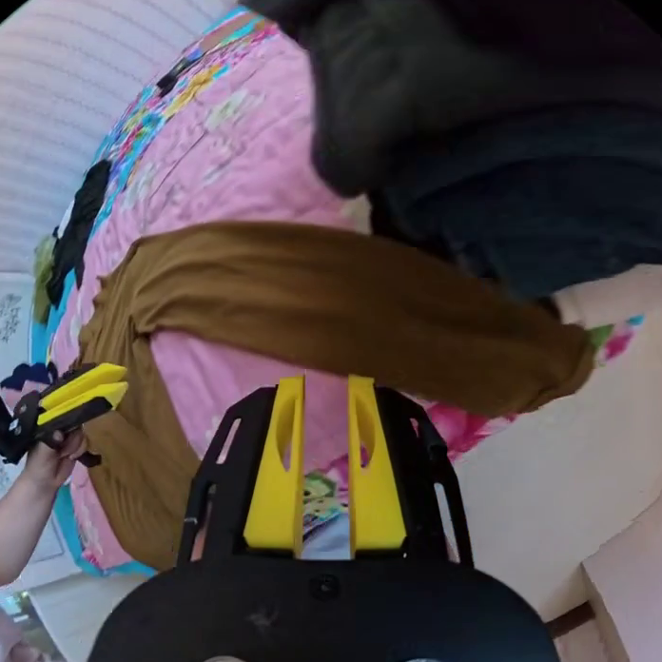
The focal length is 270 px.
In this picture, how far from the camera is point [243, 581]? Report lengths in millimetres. 36 millimetres
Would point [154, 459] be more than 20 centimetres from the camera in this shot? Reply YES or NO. YES
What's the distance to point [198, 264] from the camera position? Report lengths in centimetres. 28.6 centimetres
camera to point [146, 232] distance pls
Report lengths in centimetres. 39.1 centimetres
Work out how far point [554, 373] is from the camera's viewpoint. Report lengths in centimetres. 16.0 centimetres
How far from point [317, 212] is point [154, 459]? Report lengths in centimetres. 36.4 centimetres
